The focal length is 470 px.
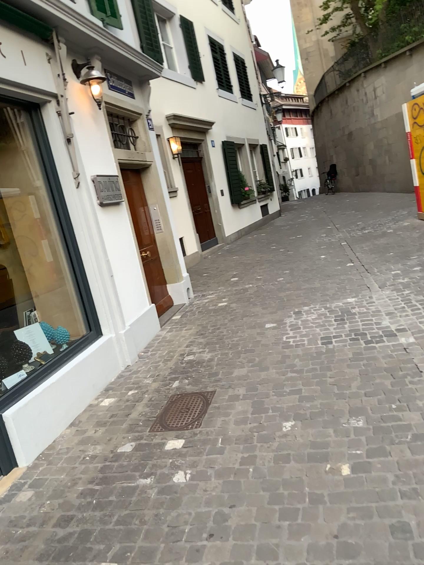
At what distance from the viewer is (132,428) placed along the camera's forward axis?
10.2ft

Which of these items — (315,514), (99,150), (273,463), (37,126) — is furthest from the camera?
(99,150)

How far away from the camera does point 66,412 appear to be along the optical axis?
133 inches

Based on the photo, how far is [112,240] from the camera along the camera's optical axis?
4559 millimetres

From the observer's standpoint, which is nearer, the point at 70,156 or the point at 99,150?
the point at 70,156

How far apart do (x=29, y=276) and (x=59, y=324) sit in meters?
0.54

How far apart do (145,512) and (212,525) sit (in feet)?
1.18

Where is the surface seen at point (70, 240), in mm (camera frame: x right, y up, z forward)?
(-1233, 350, 4078)

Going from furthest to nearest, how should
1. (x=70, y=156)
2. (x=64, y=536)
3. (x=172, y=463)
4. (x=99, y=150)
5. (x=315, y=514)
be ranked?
(x=99, y=150) → (x=70, y=156) → (x=172, y=463) → (x=64, y=536) → (x=315, y=514)

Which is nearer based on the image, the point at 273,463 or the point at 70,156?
the point at 273,463

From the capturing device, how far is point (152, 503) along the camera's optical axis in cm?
230

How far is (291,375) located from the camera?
3.44m

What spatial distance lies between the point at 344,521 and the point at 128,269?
335cm

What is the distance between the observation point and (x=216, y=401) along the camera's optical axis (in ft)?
10.7

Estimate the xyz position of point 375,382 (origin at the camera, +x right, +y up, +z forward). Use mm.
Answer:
(1065, -662, 3078)

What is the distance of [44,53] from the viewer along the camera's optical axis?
3.75 metres

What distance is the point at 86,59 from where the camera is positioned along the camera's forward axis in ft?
15.0

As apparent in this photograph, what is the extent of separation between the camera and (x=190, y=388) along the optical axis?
3.57 m

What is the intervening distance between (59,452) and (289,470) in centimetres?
150

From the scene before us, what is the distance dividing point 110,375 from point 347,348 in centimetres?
201

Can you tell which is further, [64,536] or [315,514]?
[64,536]

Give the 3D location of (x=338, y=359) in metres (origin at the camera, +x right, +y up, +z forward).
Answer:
(0.94, -0.60, 3.55)

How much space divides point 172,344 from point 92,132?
2172 millimetres
